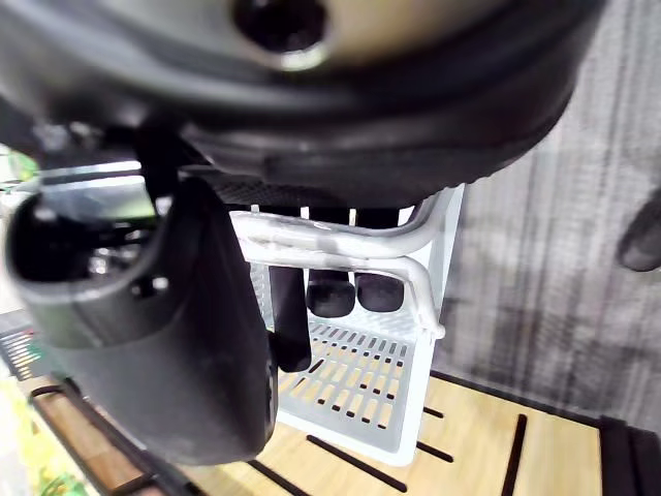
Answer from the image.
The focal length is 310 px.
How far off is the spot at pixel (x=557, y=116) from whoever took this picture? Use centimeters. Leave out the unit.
6.4
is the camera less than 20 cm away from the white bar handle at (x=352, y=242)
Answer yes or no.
yes
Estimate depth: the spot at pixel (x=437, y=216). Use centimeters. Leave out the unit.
8.6
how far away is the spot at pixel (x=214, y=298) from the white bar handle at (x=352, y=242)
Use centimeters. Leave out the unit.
3.9
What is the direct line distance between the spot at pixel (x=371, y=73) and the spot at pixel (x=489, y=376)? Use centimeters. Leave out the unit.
73.4
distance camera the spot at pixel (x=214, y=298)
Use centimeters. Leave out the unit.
6.1
